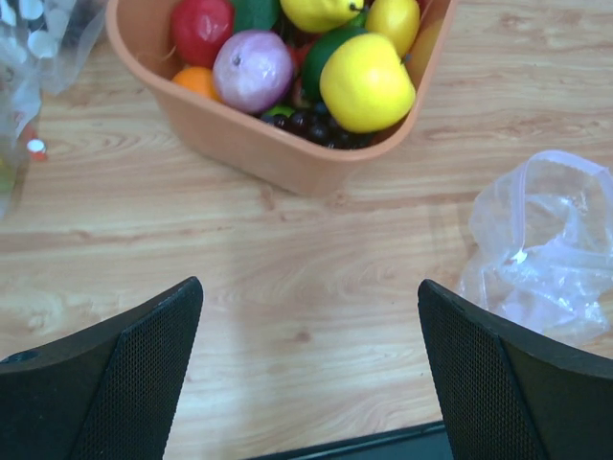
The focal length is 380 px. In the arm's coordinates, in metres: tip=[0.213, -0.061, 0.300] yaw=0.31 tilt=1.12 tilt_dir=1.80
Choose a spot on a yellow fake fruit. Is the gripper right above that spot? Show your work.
Yellow fake fruit: pixel (313, 16)
Where the gripper would land: (273, 313)
Error right in the picture: about 0.021 m
Error up in the picture: about 0.259 m
Picture right, in the arm's axes = (cos(yaw), sin(yaw)) = (cos(0.31), sin(0.31)) = (0.952, 0.305)
Picture up, in the arm's axes = (-sin(yaw), cos(yaw)) = (-0.305, 0.952)
Move = error right * picture right + error up * picture up = 0.021 * (0.952, 0.305) + 0.259 * (-0.305, 0.952) = (-0.059, 0.253) m
Goal = tip + move = (0.213, -0.061) + (-0.059, 0.253) = (0.154, 0.192) m
Distance to move = sqrt((-0.059)^2 + 0.253^2) = 0.260 m
Lined up (within 0.02 m)? 0.260 >= 0.02, so no
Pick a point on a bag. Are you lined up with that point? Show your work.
Bag: pixel (539, 270)
Where the gripper would land: (273, 313)
Error right in the picture: about 0.274 m
Error up in the picture: about 0.041 m
Picture right, in the arm's axes = (cos(yaw), sin(yaw)) = (cos(0.31), sin(0.31)) = (0.952, 0.305)
Picture up, in the arm's axes = (-sin(yaw), cos(yaw)) = (-0.305, 0.952)
Move = error right * picture right + error up * picture up = 0.274 * (0.952, 0.305) + 0.041 * (-0.305, 0.952) = (0.248, 0.123) m
Goal = tip + move = (0.213, -0.061) + (0.248, 0.123) = (0.461, 0.062) m
Distance to move = sqrt(0.248^2 + 0.123^2) = 0.277 m
Lined up (within 0.02 m)? 0.277 >= 0.02, so no
